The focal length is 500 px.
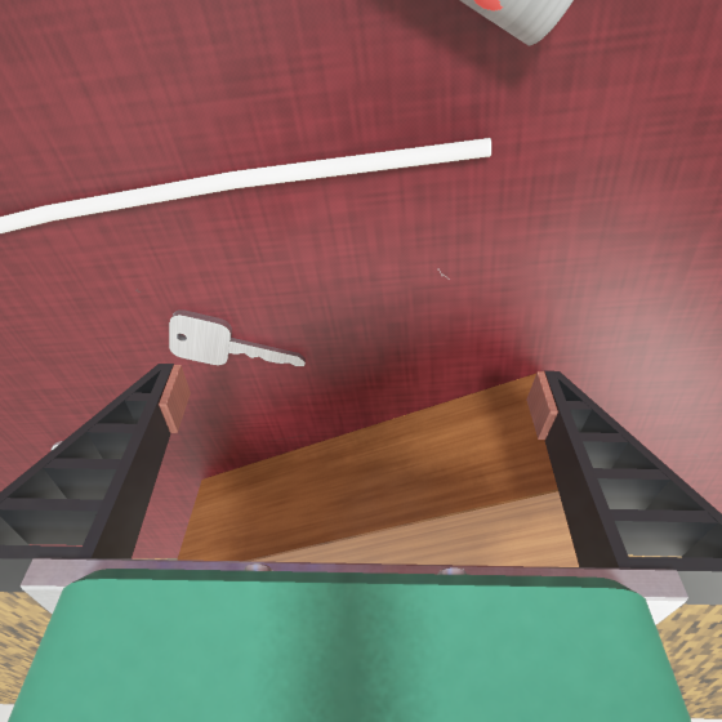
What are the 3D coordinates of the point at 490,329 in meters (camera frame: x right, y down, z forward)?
(0.049, -0.012, 0.189)

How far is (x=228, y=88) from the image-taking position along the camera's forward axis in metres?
0.135

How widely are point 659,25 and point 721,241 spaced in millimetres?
72

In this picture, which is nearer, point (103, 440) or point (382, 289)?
point (103, 440)

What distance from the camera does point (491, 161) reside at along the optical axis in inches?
5.73

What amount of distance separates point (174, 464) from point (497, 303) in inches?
7.23

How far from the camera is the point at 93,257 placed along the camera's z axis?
6.87 inches

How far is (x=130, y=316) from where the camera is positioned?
0.632 ft

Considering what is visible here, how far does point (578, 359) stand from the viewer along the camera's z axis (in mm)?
198

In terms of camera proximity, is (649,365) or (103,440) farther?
(649,365)

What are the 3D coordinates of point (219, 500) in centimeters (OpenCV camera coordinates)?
(-7.1, 7.0, 25.2)

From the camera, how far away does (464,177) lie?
149mm

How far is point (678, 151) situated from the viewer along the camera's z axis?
0.463 feet

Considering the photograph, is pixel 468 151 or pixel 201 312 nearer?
pixel 468 151

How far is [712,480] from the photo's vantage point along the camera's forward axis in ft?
0.826

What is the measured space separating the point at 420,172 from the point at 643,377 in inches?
5.02

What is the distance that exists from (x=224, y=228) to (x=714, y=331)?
0.588 ft
